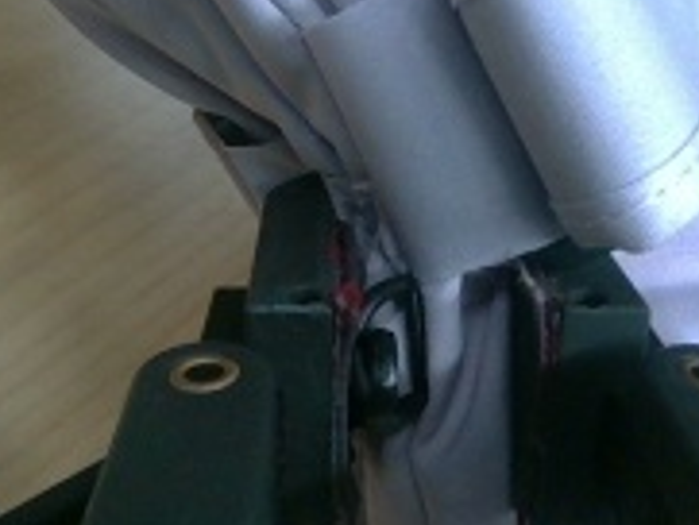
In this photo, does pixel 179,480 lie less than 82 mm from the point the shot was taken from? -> yes
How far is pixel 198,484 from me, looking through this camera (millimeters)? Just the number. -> 61
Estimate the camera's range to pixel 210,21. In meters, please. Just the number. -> 0.086
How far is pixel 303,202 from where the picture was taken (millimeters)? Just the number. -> 95
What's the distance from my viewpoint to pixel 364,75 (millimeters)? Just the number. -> 78
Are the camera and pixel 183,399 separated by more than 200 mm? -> no
